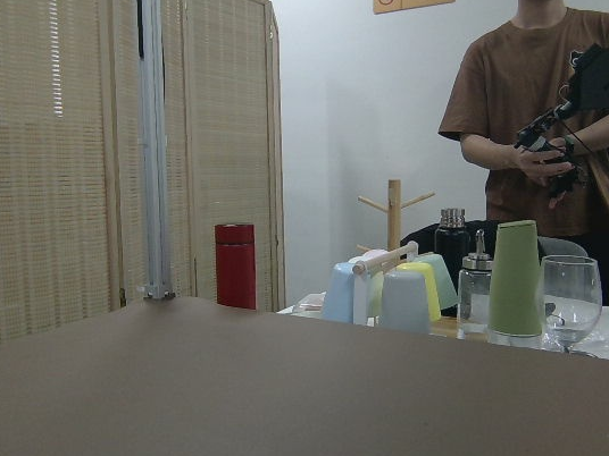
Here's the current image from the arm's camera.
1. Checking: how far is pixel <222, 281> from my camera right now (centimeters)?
85.6
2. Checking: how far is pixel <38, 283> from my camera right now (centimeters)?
121.8
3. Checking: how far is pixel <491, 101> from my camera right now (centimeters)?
155.5
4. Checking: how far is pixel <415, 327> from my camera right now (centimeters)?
73.5
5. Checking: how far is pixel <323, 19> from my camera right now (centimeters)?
274.5
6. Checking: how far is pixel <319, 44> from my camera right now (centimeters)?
277.0
